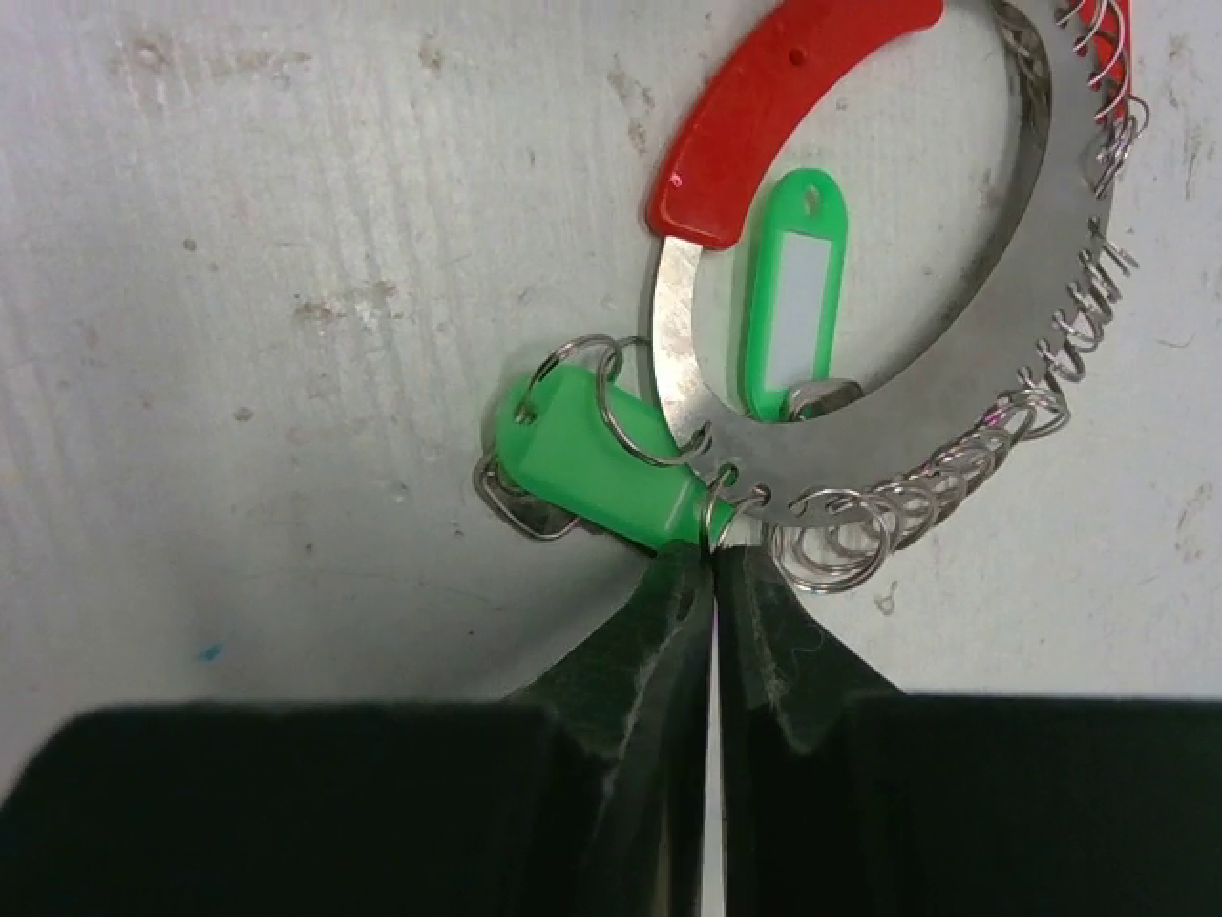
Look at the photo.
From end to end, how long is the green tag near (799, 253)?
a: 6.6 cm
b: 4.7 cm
b
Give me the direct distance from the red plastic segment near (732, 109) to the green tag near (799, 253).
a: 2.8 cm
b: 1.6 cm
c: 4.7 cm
a
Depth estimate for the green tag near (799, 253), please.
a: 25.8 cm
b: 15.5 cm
b
